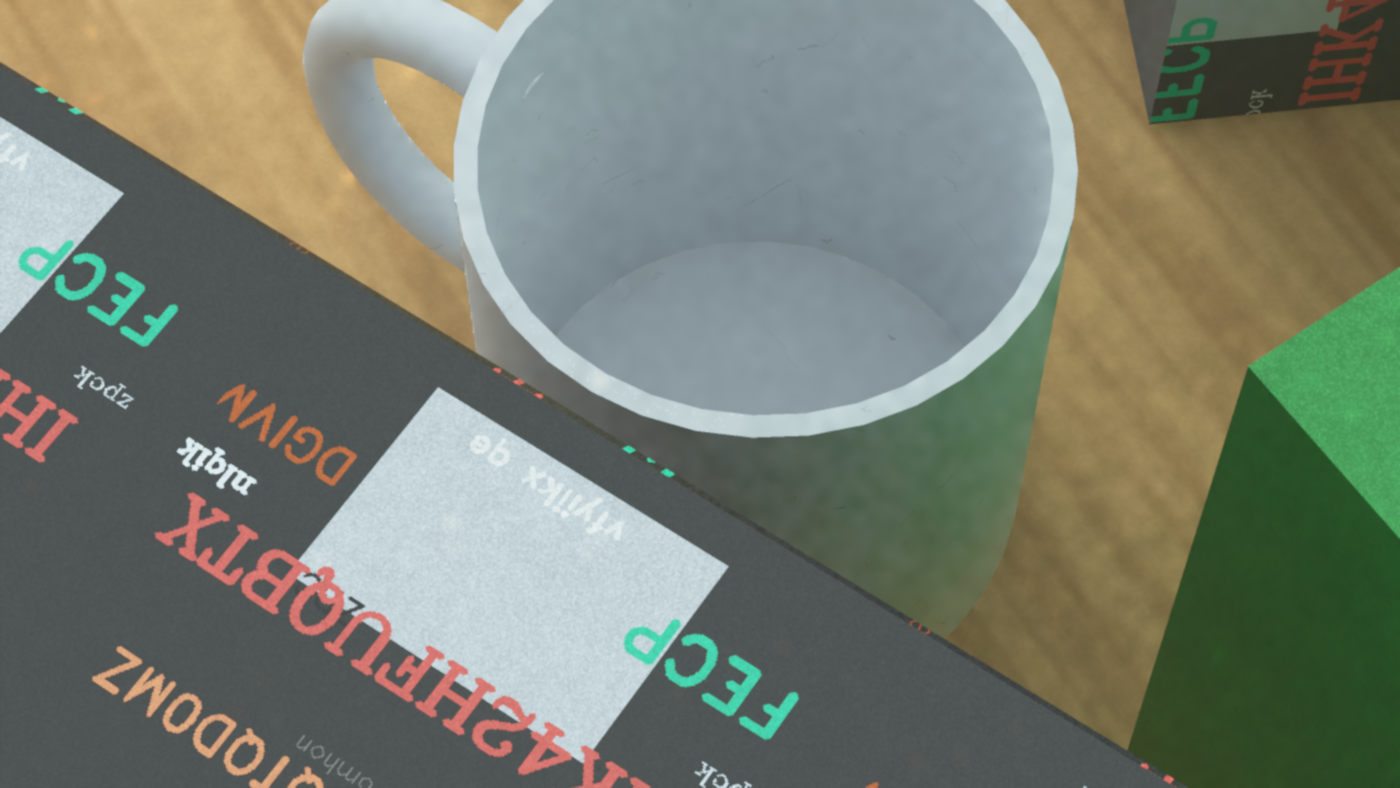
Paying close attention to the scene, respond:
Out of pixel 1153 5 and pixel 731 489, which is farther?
pixel 1153 5

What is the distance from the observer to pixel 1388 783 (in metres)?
0.328

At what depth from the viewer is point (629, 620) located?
25.0 centimetres

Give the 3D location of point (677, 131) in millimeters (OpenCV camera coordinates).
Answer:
(-3, -38, 469)

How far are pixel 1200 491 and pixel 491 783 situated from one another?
25.9cm

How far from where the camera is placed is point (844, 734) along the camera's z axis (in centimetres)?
24.6

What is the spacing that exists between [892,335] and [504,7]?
0.088m

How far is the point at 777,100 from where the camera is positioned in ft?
1.526

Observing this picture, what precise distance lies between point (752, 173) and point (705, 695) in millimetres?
243

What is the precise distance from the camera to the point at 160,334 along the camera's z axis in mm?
262

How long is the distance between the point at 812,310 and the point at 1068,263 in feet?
0.137

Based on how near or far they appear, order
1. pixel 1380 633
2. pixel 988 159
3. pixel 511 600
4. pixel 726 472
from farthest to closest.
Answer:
1. pixel 988 159
2. pixel 726 472
3. pixel 1380 633
4. pixel 511 600

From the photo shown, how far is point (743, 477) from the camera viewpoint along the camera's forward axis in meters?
0.402

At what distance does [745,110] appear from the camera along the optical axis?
1.533ft

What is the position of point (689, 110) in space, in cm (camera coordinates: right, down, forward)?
(-0.2, -4.1, 46.5)

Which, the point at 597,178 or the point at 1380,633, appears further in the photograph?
the point at 597,178

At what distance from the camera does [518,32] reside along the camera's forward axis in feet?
1.374
